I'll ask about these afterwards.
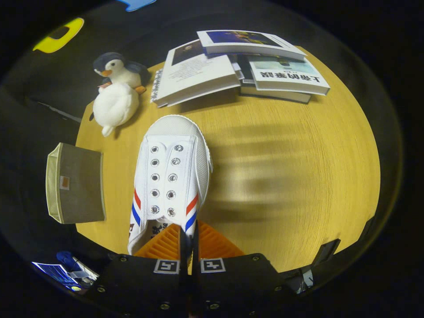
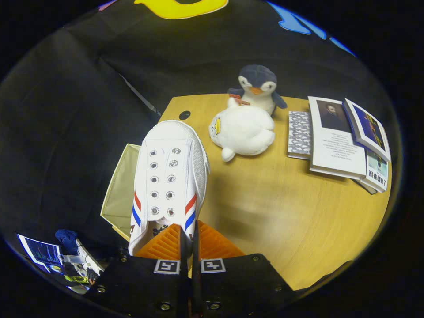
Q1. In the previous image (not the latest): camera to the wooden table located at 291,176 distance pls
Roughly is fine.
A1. ~26 cm.

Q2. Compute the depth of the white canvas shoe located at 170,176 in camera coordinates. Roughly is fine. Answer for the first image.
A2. ~13 cm.

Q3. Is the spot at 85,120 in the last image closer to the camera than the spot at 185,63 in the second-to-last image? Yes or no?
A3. No.

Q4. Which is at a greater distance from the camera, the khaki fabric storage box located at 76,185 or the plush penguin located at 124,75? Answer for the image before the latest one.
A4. The plush penguin.

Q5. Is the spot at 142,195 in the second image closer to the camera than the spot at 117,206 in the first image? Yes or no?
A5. Yes.

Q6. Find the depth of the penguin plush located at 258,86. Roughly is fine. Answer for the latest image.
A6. ~32 cm.

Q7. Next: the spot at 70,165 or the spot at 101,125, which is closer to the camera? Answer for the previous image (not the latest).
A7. The spot at 70,165.

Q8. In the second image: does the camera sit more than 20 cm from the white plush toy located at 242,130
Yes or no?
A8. Yes.

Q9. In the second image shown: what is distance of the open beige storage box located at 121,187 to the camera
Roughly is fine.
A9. ~39 cm.

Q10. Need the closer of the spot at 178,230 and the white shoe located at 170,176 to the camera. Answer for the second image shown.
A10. The spot at 178,230.

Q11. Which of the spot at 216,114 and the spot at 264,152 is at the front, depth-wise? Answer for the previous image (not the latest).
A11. The spot at 264,152.

